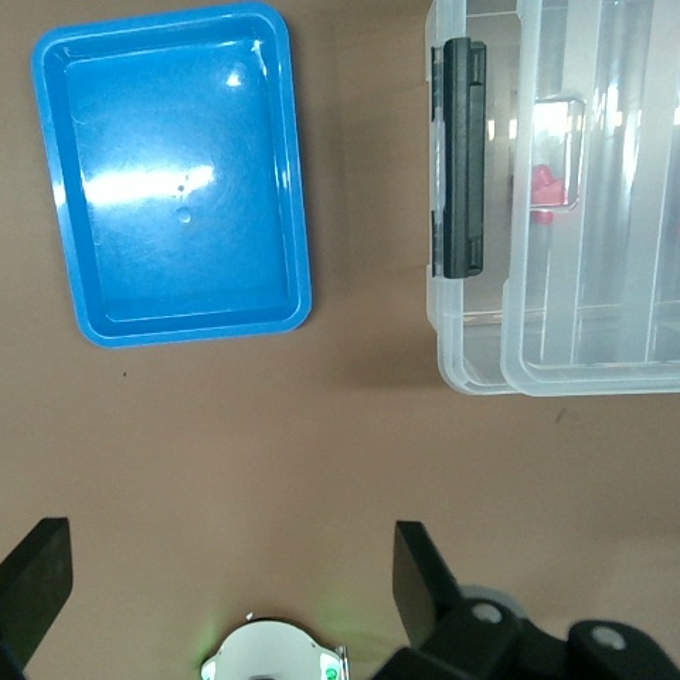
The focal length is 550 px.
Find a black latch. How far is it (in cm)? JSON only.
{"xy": [458, 64], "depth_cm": 40.8}
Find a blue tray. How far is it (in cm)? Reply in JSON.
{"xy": [169, 116], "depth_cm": 58.6}
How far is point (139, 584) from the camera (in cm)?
73.0
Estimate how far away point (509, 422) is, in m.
0.654
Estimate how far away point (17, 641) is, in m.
0.121
